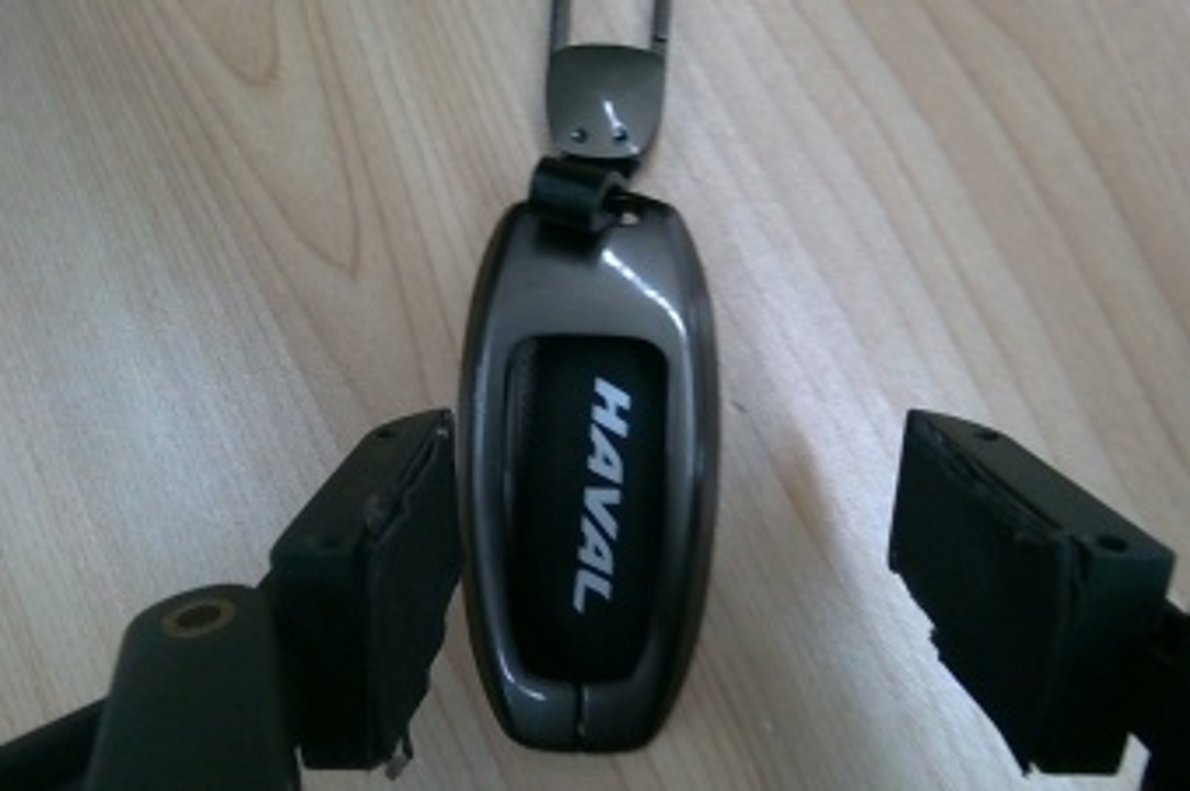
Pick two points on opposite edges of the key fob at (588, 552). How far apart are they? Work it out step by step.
True span ≈ 8.0 cm
Opposite edges: (588, 232), (588, 750)
Span in pixels = 750 − 232 = 518 px
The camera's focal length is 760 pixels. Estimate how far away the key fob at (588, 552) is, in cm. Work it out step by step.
Distance = focal length × true span / span in pixels = 760 × 8.0 / 518 = 11.7 cm
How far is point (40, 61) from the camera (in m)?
0.142
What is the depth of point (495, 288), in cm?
11.7
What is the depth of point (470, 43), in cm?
14.0
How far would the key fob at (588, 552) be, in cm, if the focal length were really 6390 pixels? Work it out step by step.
Distance = focal length × true span / span in pixels = 6390 × 8.0 / 518 = 98.7 cm
